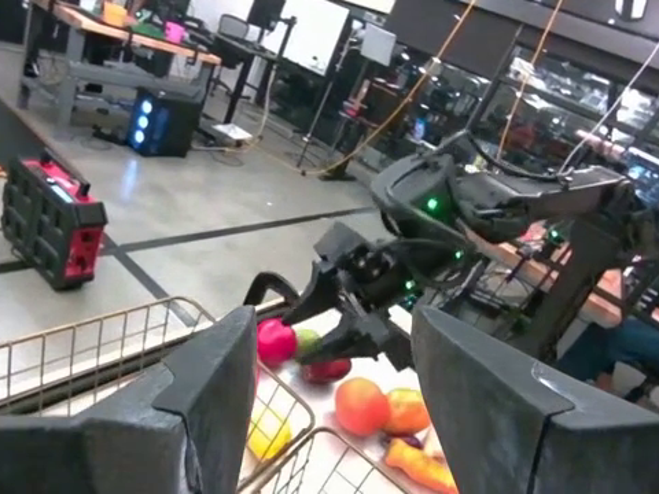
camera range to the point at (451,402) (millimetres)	86
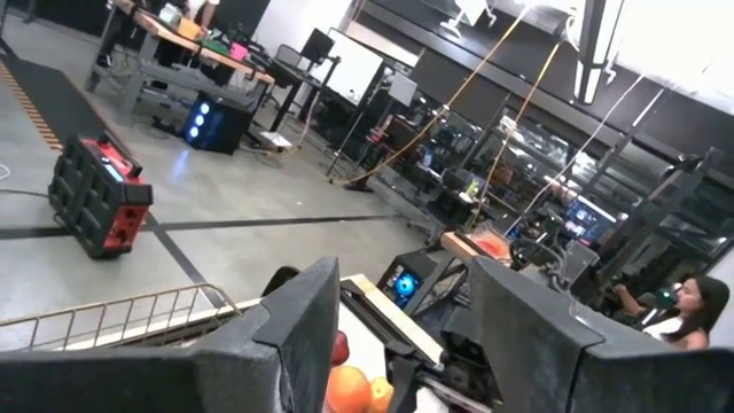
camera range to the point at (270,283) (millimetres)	828
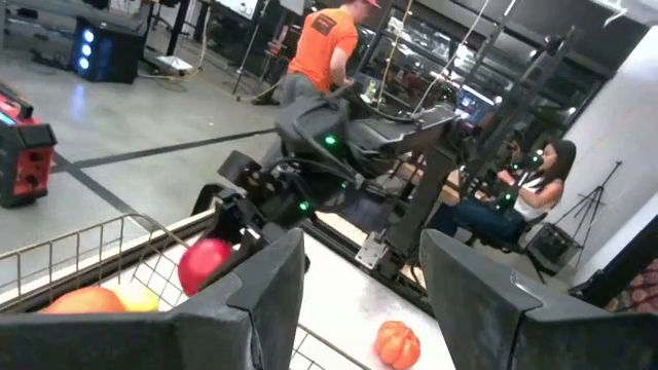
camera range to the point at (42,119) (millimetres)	2182
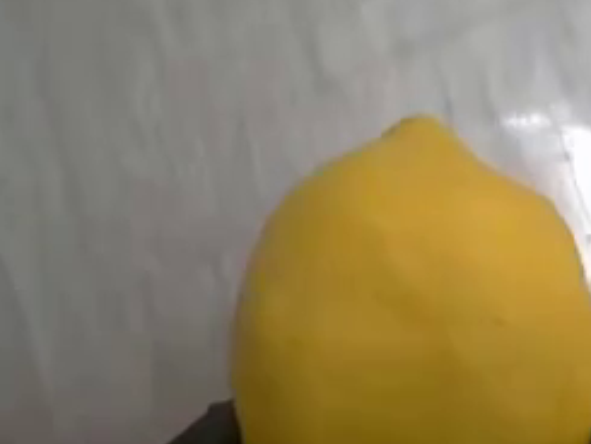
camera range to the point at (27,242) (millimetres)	149
